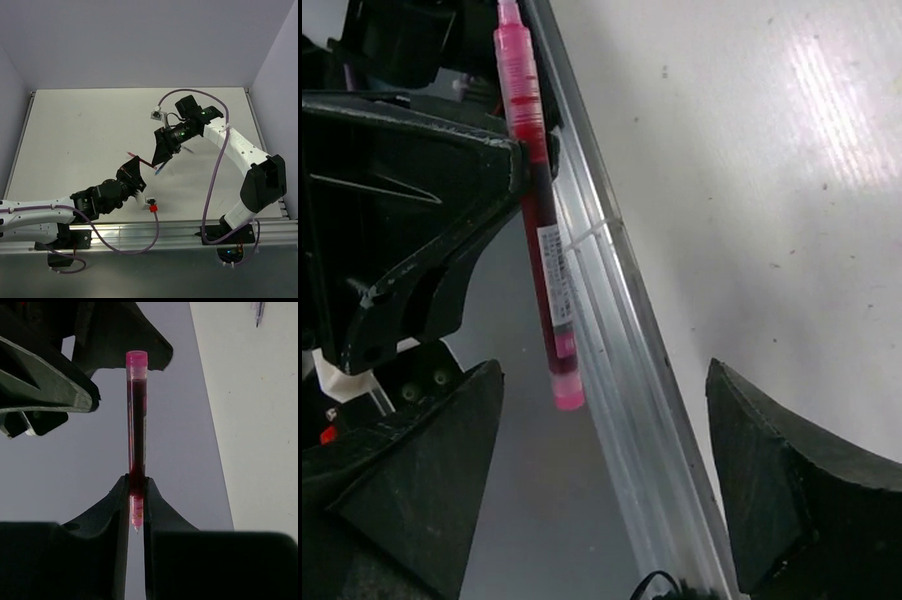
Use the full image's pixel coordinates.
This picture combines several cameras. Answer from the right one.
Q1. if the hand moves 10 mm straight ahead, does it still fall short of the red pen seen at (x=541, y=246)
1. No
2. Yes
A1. 2

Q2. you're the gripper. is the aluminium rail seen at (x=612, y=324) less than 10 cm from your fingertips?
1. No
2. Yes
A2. 1

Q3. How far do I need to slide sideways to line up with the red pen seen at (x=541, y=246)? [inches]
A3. Left by 0.6 in.

